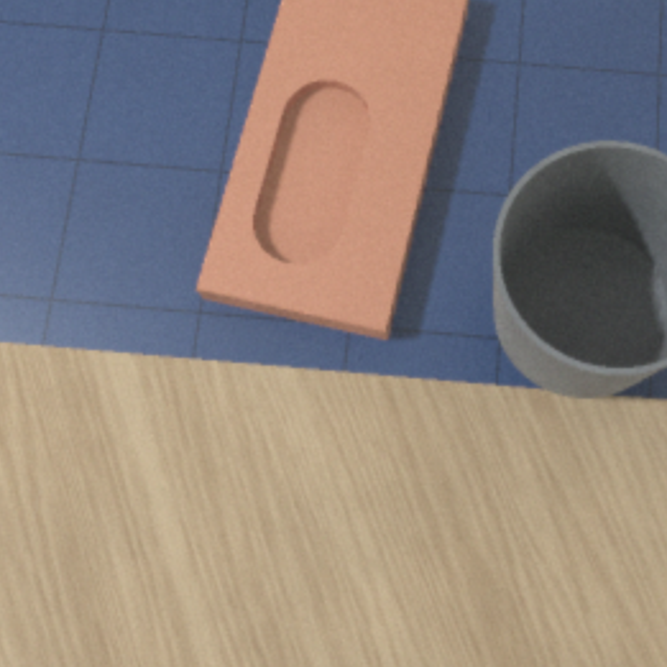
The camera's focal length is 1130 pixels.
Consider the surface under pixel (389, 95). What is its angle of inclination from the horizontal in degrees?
0 deg
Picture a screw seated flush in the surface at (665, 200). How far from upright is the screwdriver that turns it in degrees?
87 deg
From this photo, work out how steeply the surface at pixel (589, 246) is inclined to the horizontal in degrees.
0 deg
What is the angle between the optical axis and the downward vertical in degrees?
13 deg
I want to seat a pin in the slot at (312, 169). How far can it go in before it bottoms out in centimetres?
0.7 cm
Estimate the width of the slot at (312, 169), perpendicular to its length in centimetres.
3.0 cm
